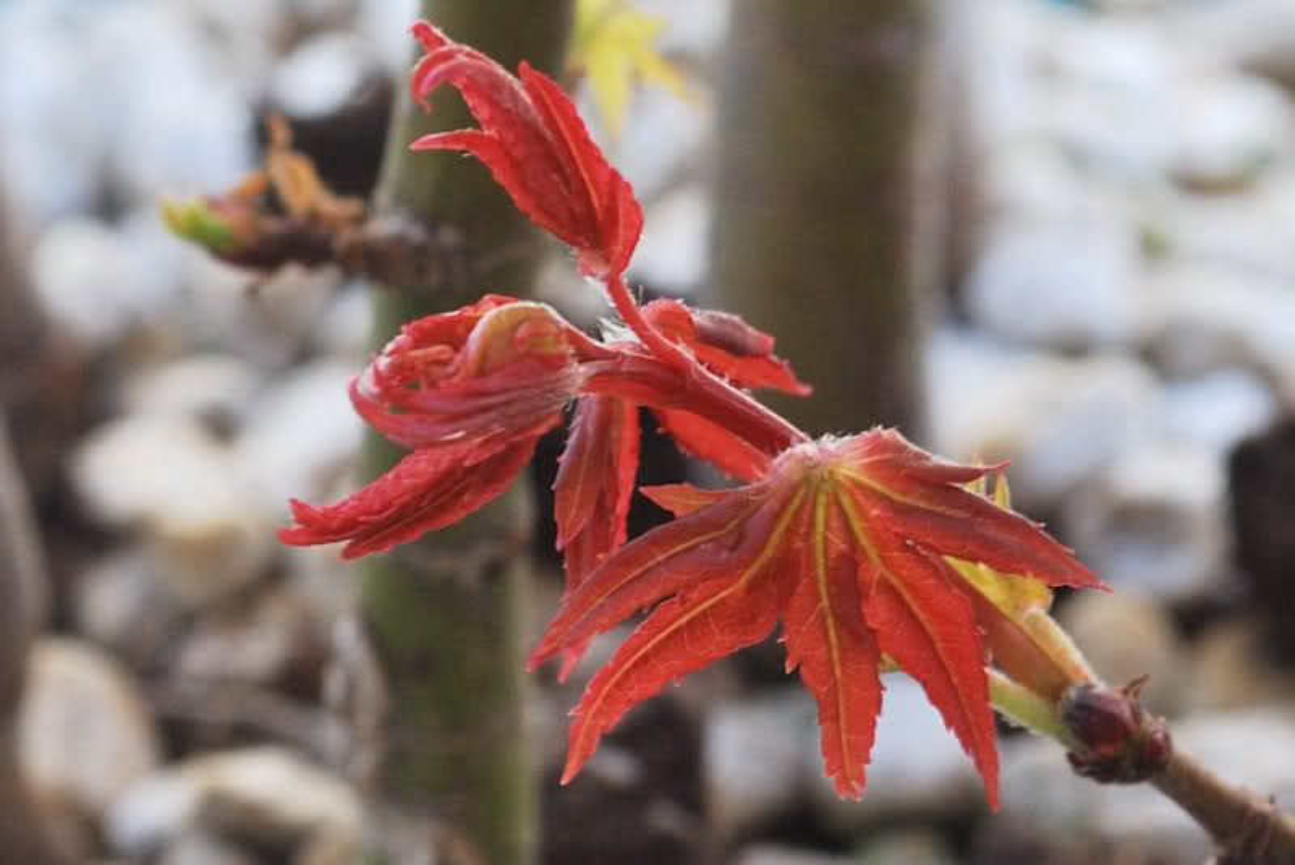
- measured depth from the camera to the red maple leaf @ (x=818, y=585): 0.144 m
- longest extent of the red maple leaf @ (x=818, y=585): 0.035 m
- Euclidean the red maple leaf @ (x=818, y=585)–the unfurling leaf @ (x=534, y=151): 0.033 m
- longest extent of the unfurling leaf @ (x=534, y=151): 0.020 m
